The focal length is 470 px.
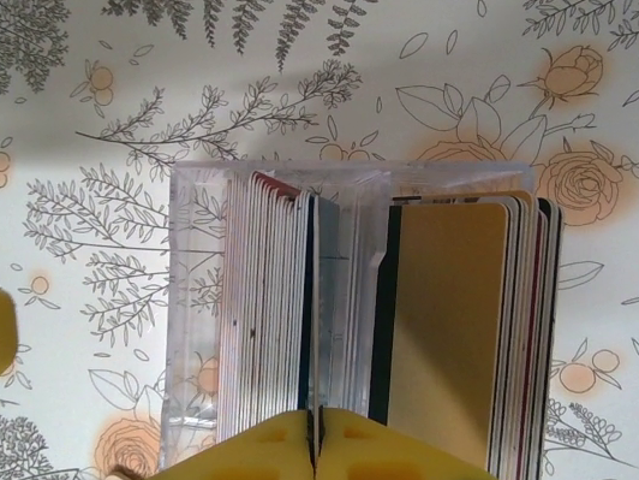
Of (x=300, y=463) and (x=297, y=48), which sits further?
(x=297, y=48)

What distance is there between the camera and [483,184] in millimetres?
170

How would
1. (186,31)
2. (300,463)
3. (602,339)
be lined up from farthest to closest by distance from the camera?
(186,31)
(602,339)
(300,463)

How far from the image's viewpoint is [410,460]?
6.9 centimetres

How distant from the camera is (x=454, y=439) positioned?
0.343 feet

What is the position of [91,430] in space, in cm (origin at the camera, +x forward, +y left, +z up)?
(20.1, 10.1, -8.4)

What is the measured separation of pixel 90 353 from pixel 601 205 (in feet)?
0.691

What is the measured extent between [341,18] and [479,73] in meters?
0.056

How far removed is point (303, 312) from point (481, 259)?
4.2cm

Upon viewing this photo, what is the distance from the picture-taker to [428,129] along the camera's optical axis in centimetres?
17.5

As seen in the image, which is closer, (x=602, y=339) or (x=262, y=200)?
(x=262, y=200)

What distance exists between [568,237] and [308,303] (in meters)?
0.108

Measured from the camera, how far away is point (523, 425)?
0.099 metres

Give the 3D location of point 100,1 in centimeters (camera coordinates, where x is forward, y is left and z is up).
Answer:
(19.8, 9.3, 10.1)

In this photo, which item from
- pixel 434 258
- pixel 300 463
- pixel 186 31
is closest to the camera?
pixel 300 463

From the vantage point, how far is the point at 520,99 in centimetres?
16.9

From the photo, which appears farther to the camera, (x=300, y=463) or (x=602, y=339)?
(x=602, y=339)

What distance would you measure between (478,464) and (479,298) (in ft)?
0.119

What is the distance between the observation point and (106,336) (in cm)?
19.9

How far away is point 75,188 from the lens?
0.659ft

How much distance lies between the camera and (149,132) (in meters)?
0.194

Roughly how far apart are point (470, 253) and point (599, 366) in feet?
0.323

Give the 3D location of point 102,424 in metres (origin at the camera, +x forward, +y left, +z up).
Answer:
(0.200, 0.095, -0.081)
